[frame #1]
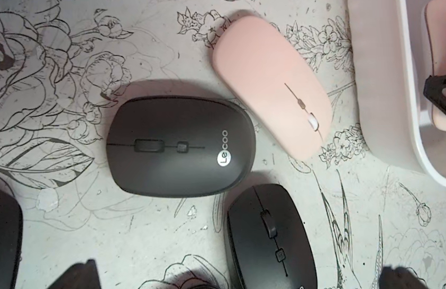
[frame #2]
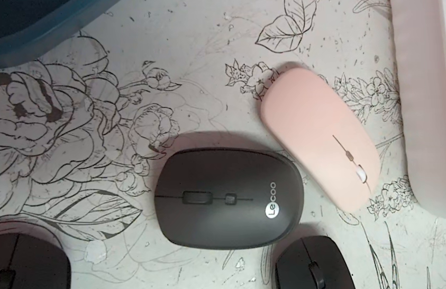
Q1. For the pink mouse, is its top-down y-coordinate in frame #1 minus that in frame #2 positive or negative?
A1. negative

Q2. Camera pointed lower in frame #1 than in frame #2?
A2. yes

